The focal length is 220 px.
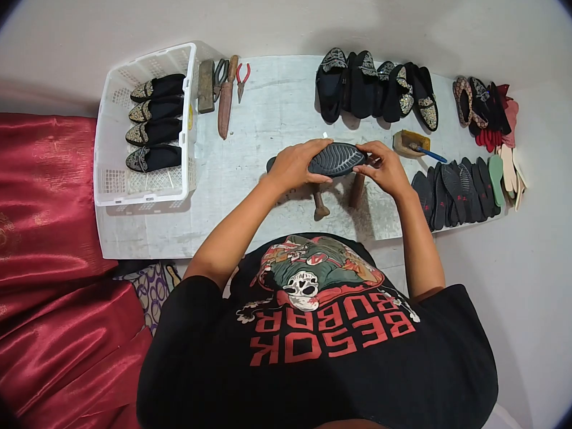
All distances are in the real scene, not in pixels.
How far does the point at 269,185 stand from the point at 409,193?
0.299 meters

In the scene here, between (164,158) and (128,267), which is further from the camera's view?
(128,267)

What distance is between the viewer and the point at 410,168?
27.69 inches

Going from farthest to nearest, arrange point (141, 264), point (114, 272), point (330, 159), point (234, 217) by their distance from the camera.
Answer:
point (141, 264) → point (114, 272) → point (330, 159) → point (234, 217)

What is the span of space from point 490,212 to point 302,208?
89.5 cm

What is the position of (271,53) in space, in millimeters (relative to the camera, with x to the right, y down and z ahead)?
(-52, -553, 618)

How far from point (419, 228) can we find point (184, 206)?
664 millimetres

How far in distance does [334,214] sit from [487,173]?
803 millimetres

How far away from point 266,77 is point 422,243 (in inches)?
26.70

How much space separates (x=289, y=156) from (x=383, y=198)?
405mm

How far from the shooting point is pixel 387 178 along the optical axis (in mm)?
436

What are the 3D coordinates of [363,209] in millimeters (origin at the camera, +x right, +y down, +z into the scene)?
(254, -15, 704)

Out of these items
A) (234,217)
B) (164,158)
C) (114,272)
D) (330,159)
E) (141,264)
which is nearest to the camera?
(234,217)

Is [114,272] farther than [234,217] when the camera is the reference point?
Yes

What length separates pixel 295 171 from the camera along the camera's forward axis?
0.472 meters

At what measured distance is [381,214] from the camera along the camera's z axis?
2.337 feet

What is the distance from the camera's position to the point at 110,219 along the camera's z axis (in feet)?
2.131

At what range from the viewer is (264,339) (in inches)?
7.84

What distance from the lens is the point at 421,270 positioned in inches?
14.78

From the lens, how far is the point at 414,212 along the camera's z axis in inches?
16.01

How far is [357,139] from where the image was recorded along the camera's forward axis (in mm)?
684

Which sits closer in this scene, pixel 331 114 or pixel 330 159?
pixel 330 159

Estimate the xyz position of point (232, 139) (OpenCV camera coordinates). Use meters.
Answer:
(-0.168, -0.236, 0.658)
